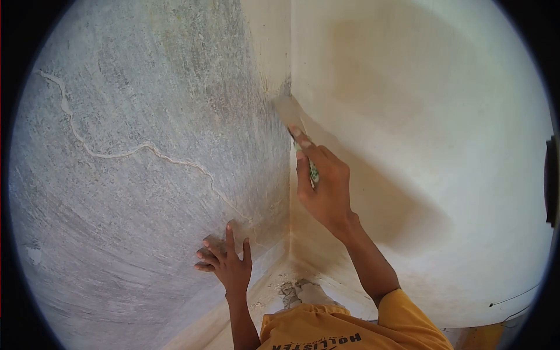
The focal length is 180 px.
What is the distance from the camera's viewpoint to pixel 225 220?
0.333 metres

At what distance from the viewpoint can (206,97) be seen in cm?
16.9

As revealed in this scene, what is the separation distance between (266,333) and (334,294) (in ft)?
3.873

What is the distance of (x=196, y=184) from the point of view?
0.225 m

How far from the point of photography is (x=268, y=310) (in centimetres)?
123.8

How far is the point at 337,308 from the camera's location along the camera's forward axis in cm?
52.5

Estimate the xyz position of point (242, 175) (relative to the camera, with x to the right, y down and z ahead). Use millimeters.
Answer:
(-72, -11, 309)

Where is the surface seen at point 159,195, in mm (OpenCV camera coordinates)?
(-149, 16, 177)

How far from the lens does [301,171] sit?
26.4 cm

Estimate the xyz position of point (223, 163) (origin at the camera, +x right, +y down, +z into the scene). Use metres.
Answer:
(-0.089, -0.027, 0.250)

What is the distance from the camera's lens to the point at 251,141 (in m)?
0.281

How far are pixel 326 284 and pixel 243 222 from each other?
4.283ft

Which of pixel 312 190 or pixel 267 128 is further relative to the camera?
pixel 267 128

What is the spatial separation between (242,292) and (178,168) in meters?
0.330

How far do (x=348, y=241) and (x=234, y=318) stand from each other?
0.347 meters

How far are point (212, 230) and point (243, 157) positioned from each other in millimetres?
151

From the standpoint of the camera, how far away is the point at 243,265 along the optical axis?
377mm

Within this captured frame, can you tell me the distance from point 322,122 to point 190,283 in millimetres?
447

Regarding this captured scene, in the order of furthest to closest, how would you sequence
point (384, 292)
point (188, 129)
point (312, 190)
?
point (384, 292) > point (312, 190) > point (188, 129)

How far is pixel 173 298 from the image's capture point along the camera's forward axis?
0.287m

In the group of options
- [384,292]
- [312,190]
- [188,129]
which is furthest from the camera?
[384,292]

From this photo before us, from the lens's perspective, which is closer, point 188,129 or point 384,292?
point 188,129

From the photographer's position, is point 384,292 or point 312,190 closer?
point 312,190
